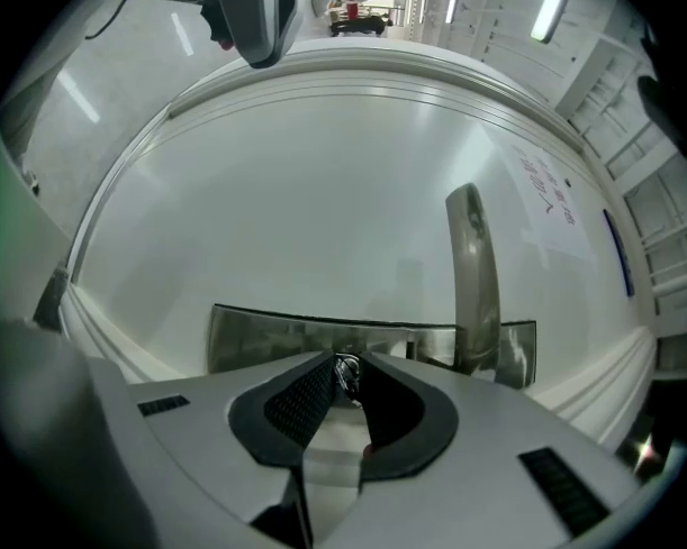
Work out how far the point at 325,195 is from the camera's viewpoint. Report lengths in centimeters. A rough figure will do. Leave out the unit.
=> 17
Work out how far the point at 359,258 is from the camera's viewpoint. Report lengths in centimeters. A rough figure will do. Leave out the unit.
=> 15
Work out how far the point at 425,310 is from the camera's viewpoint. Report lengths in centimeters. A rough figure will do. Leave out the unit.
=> 13
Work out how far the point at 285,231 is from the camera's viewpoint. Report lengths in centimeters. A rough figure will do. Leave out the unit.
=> 16
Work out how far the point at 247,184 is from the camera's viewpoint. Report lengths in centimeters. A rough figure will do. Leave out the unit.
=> 18
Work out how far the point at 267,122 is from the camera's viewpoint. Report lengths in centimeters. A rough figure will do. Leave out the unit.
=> 23
